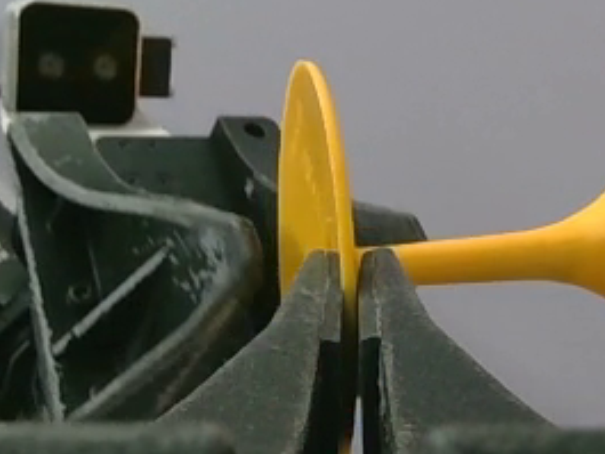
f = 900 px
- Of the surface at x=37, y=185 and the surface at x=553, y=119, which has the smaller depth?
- Should be the surface at x=37, y=185.
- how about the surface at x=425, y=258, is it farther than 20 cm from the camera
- no
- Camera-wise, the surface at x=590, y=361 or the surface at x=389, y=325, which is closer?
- The surface at x=389, y=325, I think.
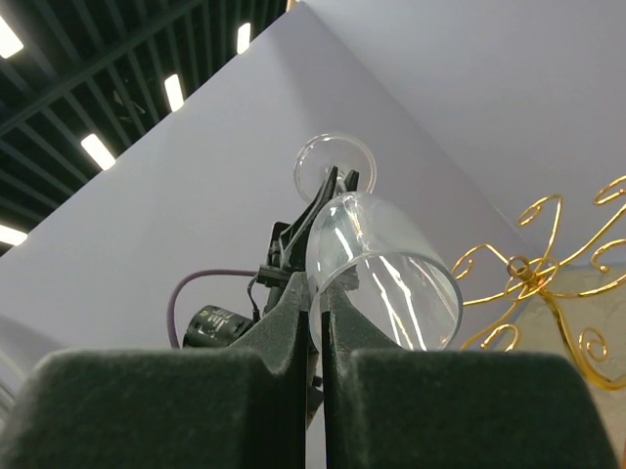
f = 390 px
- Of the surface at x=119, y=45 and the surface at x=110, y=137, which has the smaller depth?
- Should be the surface at x=119, y=45.
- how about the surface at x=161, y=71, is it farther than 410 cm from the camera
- no
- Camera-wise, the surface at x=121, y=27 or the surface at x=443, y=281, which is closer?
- The surface at x=443, y=281, I think.
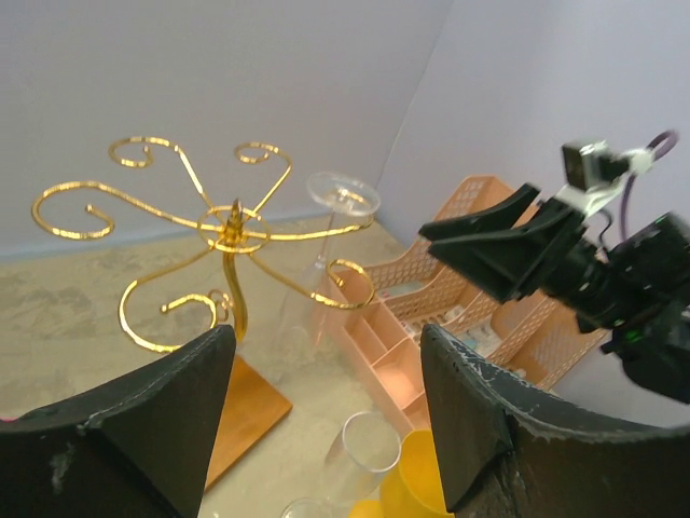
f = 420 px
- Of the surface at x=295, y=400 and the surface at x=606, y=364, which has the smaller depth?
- Should be the surface at x=295, y=400.
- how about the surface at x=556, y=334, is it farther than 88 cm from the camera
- no
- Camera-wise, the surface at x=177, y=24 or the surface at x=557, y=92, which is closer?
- The surface at x=177, y=24, I think.
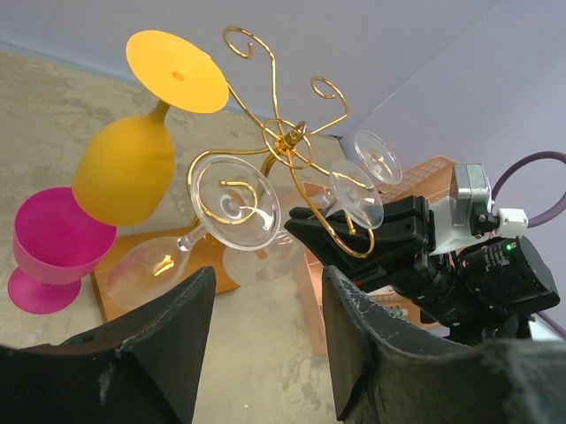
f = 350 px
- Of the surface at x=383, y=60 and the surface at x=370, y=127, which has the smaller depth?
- Should be the surface at x=383, y=60.
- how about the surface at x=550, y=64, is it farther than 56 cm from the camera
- yes
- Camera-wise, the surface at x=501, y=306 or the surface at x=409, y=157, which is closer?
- The surface at x=501, y=306, I think.
